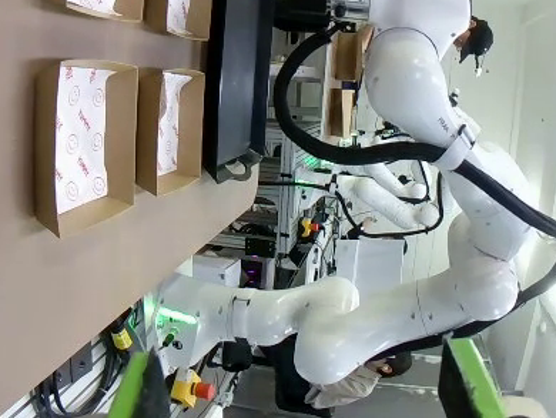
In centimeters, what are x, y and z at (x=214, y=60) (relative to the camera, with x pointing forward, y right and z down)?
(74.5, -9.6, -22.0)

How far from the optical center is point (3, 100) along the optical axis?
0.356 m

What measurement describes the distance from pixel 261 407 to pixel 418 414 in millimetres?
1383

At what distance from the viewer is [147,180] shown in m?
0.582

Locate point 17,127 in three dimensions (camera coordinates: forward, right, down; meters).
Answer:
(0.377, -0.210, -0.063)

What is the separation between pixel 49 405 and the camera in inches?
25.58

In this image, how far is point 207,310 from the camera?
1011mm

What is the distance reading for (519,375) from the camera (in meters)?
4.346

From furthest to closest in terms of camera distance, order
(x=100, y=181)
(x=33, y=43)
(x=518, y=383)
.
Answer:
(x=518, y=383) > (x=100, y=181) > (x=33, y=43)

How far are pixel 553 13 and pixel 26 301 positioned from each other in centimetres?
488.6

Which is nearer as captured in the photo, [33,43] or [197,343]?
[33,43]

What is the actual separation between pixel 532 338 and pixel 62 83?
15.717 ft

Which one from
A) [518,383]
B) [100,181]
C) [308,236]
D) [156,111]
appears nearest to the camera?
[100,181]

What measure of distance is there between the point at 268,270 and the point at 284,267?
0.412ft

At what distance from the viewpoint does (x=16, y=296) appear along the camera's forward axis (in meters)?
0.394

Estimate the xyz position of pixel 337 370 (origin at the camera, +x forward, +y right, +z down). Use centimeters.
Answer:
(91.0, 10.5, 29.5)

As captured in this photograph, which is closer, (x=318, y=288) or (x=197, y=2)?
(x=197, y=2)

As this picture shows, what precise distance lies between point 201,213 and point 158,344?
0.318 meters

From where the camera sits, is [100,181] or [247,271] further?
[247,271]

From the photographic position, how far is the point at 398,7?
1.906 feet

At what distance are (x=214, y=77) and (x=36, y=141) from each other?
1.301 ft

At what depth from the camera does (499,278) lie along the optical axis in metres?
0.701

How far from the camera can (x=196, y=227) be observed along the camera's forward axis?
0.817 meters
